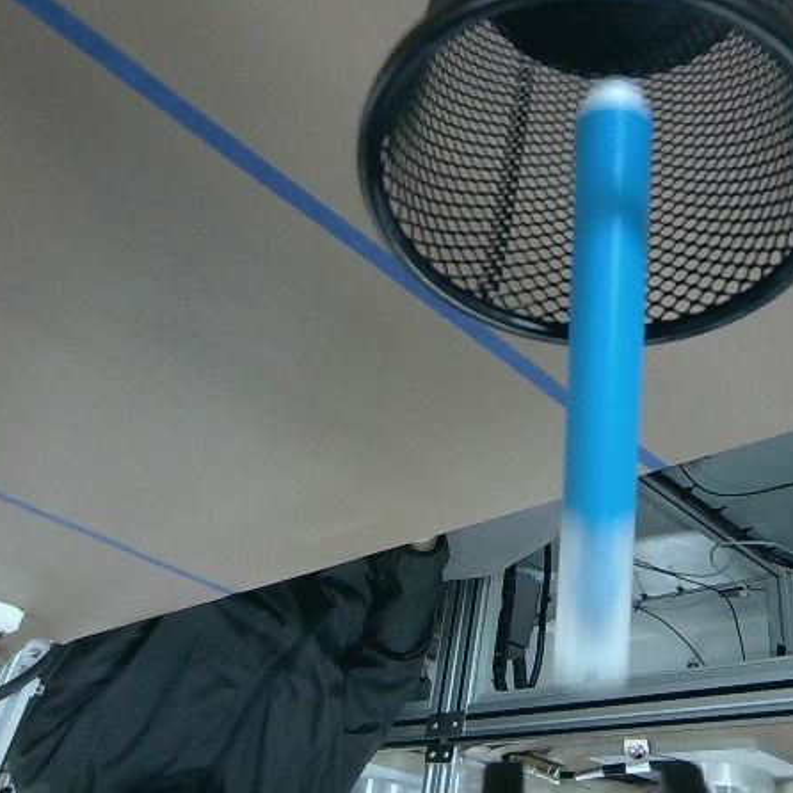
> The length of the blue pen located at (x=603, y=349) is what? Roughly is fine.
0.10 meters
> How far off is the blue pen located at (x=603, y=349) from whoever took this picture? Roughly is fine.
0.14 meters
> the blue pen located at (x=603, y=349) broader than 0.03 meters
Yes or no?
no
